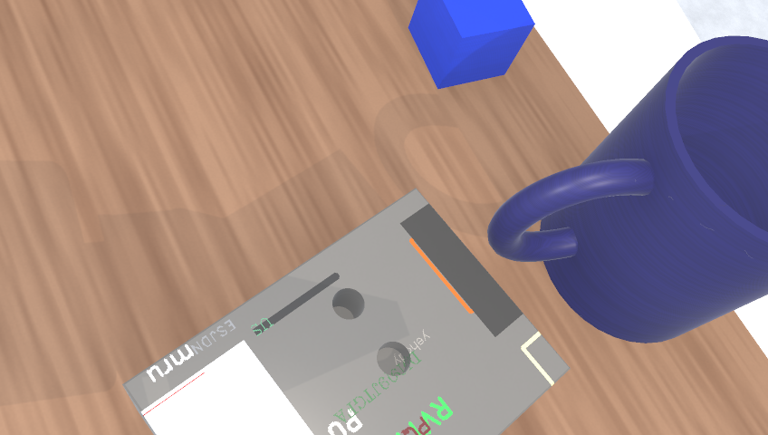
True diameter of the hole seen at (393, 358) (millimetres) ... 9
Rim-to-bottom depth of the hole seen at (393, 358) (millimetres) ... 6
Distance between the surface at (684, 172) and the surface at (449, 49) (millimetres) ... 107
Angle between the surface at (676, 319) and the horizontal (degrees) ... 90
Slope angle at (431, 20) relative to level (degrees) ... 90
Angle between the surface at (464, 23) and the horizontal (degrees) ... 0
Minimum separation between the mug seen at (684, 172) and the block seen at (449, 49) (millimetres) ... 51
